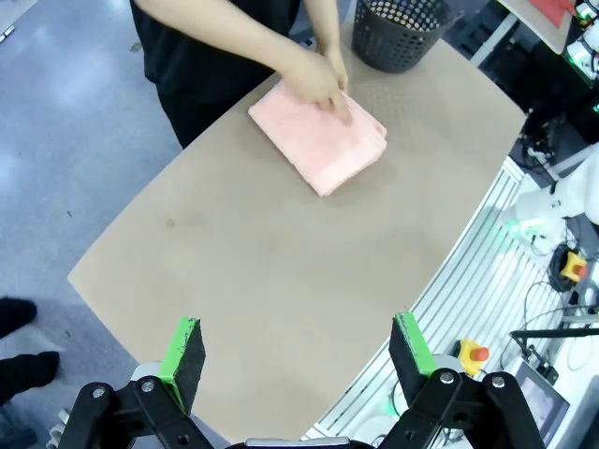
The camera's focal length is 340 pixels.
nearer item, point (x=241, y=62) vs point (x=455, y=120) ... Point (x=241, y=62)
depth at point (x=416, y=400) ... 94 mm
distance from point (x=120, y=195) to point (x=555, y=217) ... 1840 mm
farthest of point (x=226, y=377) and point (x=555, y=217) ... Point (x=555, y=217)
viewer distance to point (x=120, y=195) ... 1577 mm
